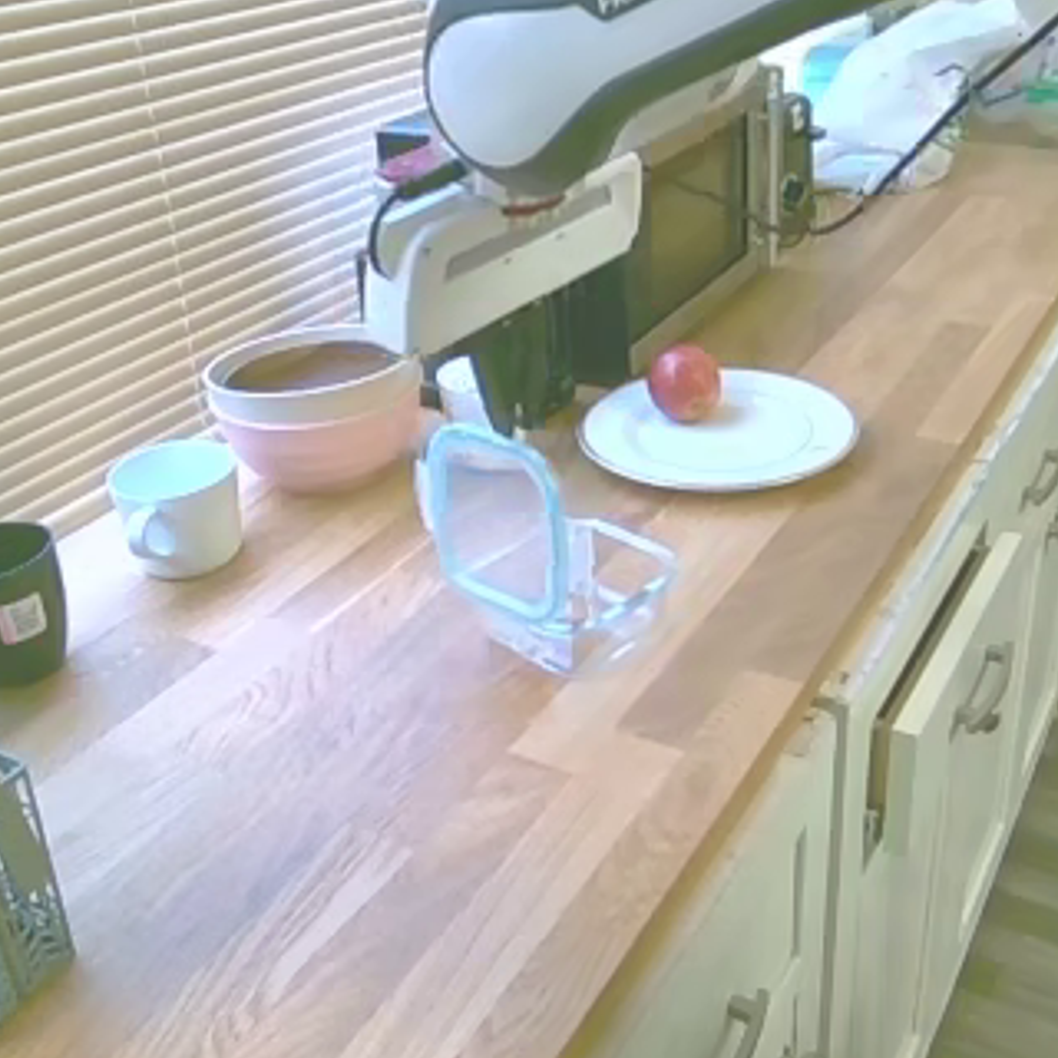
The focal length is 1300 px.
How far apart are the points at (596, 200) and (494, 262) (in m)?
0.090
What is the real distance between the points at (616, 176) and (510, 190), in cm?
21.5
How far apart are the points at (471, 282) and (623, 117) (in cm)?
20.8
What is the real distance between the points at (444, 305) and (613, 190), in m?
0.142
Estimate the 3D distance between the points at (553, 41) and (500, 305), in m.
0.240
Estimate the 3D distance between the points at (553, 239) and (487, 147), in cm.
20.6
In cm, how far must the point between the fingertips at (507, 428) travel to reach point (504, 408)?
2.7
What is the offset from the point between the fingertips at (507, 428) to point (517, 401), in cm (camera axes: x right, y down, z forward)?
0.7, -1.6, -2.4
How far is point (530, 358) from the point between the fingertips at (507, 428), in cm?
5.5
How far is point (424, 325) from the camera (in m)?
0.697
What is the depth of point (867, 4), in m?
0.458
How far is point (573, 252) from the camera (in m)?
0.770
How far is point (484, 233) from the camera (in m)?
0.703
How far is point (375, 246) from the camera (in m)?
0.666
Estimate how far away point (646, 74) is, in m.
0.500
